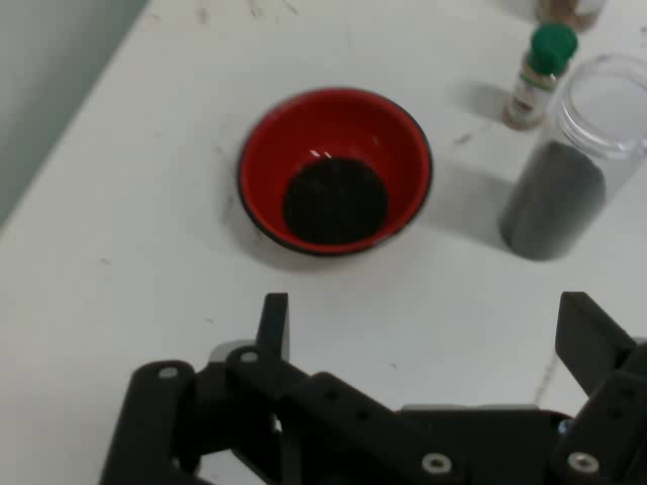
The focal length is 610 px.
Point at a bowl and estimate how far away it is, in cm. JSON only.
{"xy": [337, 168], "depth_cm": 53.4}
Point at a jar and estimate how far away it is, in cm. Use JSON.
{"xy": [572, 172], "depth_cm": 38.1}
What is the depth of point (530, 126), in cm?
54.6
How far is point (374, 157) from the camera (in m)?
0.53
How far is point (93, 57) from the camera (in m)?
0.64
